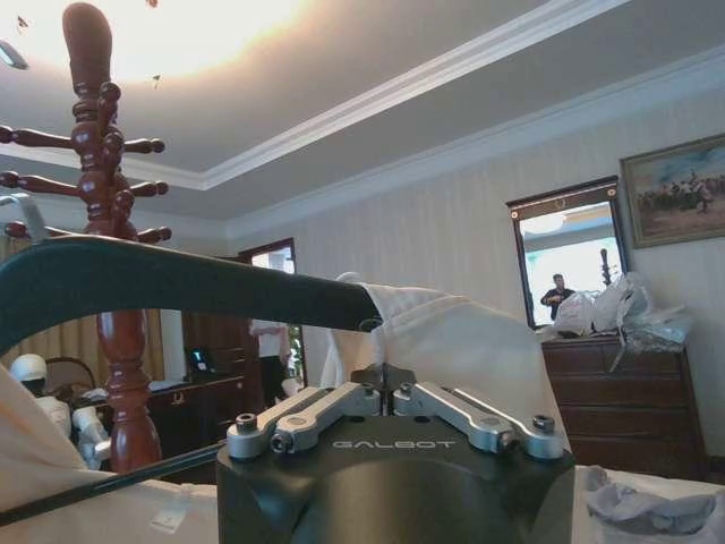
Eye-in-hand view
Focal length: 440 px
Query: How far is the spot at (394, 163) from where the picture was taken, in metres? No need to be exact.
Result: 3.95m.
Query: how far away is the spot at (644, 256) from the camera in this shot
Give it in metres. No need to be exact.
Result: 2.85m.
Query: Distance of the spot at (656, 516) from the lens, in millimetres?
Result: 857mm.
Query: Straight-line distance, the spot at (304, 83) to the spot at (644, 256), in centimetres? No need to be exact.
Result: 243cm.
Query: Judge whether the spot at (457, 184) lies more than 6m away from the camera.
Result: Nope.
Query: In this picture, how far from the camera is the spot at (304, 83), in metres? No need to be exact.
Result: 2.72m.
